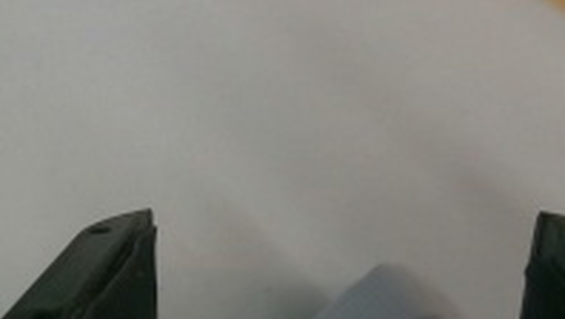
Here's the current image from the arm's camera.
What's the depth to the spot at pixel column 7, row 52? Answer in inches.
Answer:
7.2
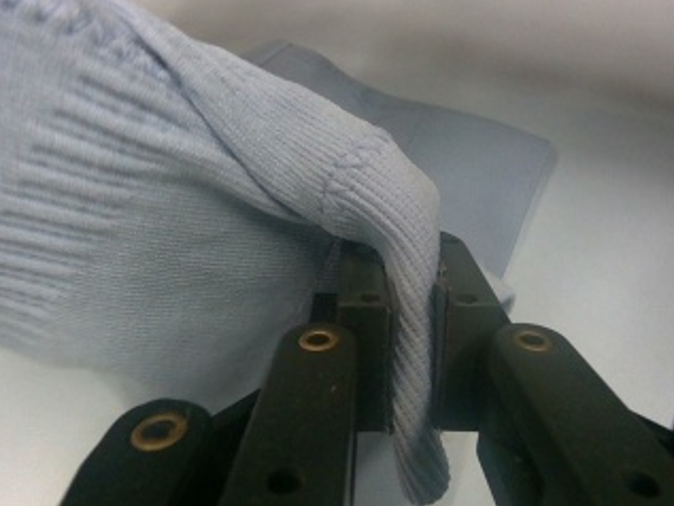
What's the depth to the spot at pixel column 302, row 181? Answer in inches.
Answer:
3.6
